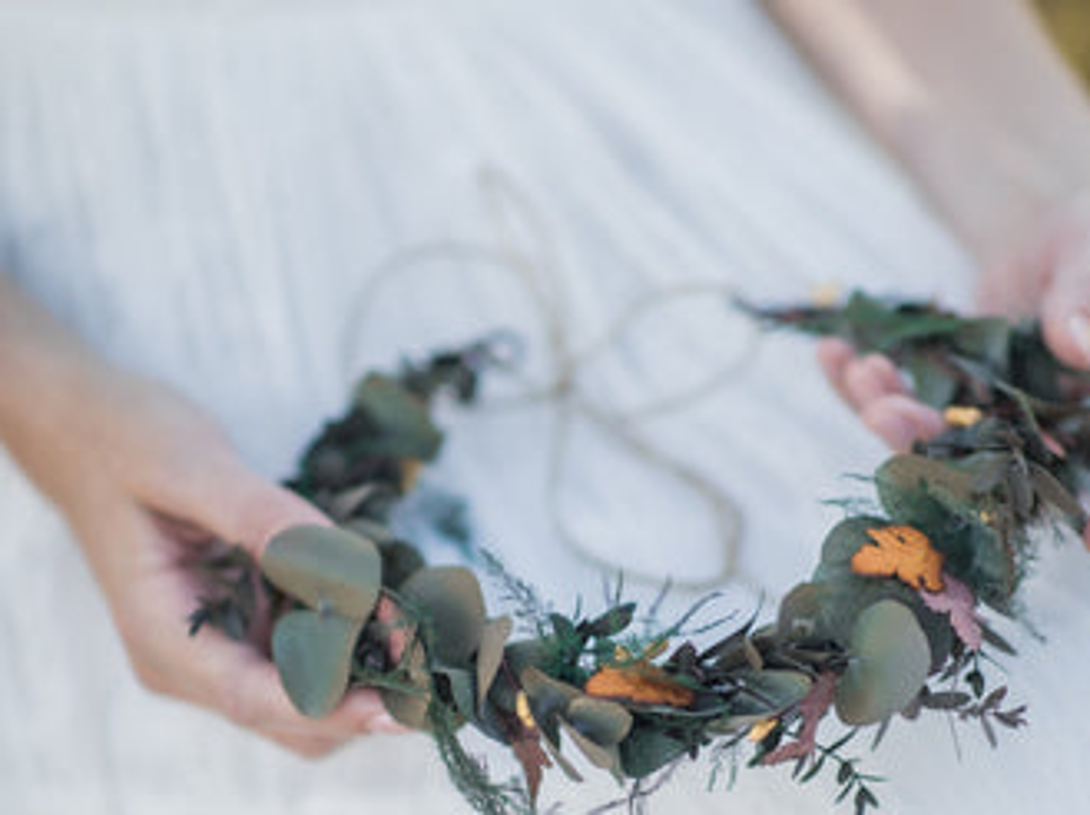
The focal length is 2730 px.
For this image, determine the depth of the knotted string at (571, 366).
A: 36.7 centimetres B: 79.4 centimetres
B
